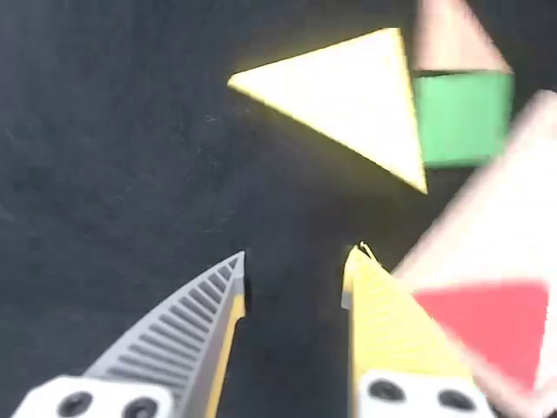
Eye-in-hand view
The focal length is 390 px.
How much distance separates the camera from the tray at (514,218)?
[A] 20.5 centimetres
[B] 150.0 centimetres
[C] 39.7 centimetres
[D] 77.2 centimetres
[A]
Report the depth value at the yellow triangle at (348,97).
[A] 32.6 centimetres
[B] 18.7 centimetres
[B]
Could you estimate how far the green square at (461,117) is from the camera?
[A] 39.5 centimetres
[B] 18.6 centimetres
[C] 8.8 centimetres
[B]
